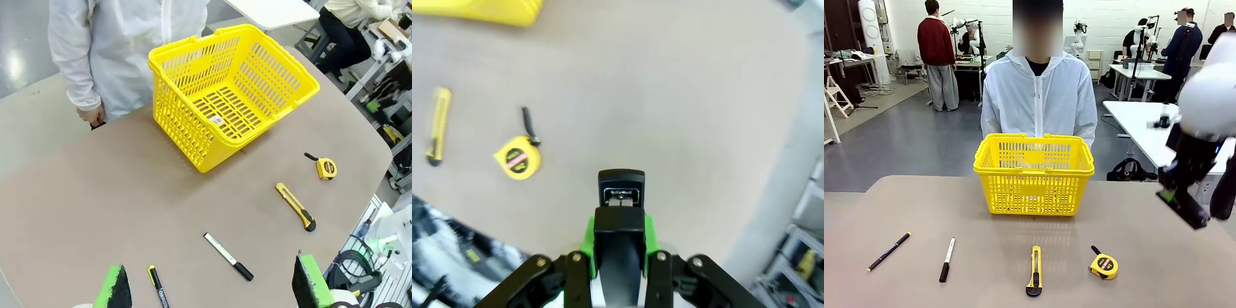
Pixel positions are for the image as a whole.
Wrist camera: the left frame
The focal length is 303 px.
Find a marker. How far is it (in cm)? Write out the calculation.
Pixel: (227, 255)
Edges: (205, 233), (252, 279)
Span in the image = √((252 - 205)² + (279 - 233)²) = 66 px
Actual span ≈ 13.7 cm
Depth = focal length × actual span / span in the image = 303 × 13.7 / 66 = 62.9 cm
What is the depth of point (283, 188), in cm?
71.9
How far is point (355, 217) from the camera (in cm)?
75.6
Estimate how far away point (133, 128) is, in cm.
69.3
